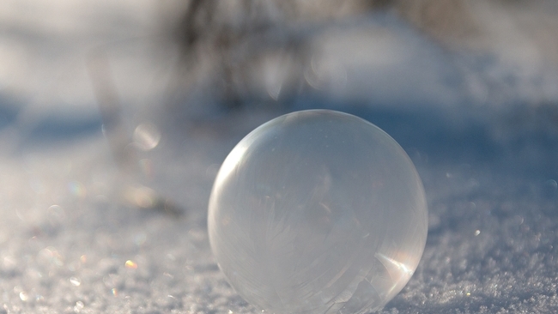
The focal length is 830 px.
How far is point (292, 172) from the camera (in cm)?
20.5
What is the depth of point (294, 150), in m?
0.207
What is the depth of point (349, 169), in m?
0.204
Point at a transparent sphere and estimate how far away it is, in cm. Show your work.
Location: (318, 217)
Endpoints: (209, 210), (427, 222)
Span in the image = sqrt((427 - 209)**2 + (222 - 210)**2) = 218 px
Actual span ~ 5.5 cm
Depth = focal length * actual span / span in the image = 830 * 5.5 / 218 = 20.9 cm
